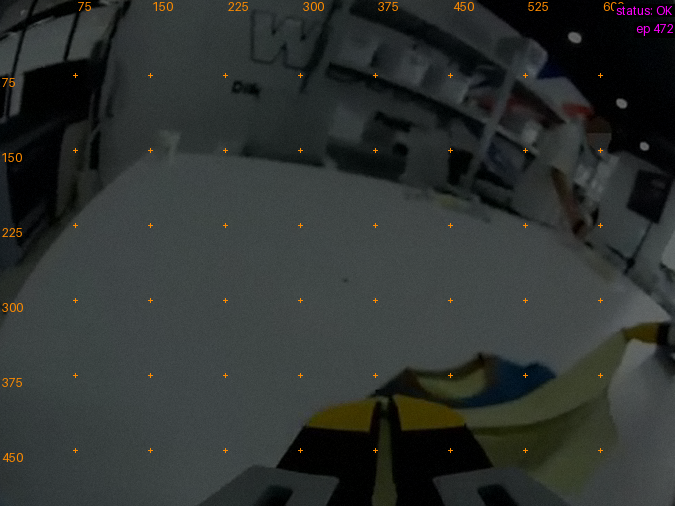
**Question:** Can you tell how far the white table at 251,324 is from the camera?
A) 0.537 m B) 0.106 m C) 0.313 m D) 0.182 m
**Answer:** C

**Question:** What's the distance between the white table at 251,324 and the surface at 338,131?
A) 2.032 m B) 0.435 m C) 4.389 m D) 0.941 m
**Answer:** A

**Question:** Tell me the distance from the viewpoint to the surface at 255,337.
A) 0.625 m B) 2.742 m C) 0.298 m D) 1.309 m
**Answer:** C

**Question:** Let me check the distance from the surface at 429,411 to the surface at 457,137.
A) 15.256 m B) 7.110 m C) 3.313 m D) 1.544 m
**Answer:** C

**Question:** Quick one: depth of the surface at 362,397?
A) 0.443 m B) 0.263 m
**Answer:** B

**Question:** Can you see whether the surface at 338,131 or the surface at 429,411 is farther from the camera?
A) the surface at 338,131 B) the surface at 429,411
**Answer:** A

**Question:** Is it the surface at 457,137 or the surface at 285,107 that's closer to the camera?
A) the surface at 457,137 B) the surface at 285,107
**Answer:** B

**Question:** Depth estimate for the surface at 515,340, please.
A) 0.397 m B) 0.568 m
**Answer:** A

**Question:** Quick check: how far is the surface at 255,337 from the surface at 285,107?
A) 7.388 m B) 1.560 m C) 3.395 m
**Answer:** B

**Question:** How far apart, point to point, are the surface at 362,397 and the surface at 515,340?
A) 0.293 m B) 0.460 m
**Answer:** A

